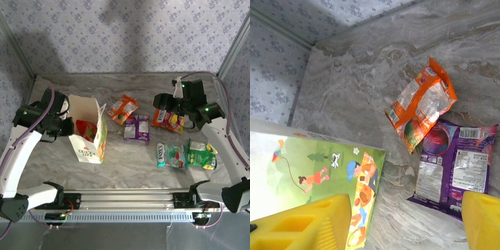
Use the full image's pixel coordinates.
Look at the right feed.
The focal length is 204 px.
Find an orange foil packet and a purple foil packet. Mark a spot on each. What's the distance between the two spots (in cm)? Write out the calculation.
Orange foil packet: at (422, 104), depth ≈ 37.9 cm
Purple foil packet: at (456, 166), depth ≈ 32.6 cm
Difference in the image plane ≈ 11.7 cm
Depth difference = 37.9 - 32.6 = 5.3 cm
Straight-line distance = √(difference in the image plane² + depth difference²) = √(11.7² + 5.3²) = 12.8 cm
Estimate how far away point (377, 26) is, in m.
0.589
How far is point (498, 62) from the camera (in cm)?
36.4
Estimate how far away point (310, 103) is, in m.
0.687
